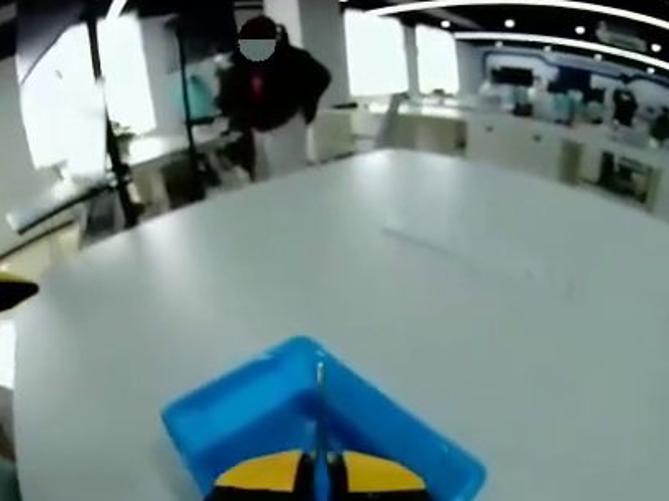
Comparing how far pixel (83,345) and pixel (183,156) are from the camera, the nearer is pixel (83,345).
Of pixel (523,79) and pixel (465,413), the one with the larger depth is pixel (523,79).
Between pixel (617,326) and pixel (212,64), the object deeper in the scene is pixel (212,64).
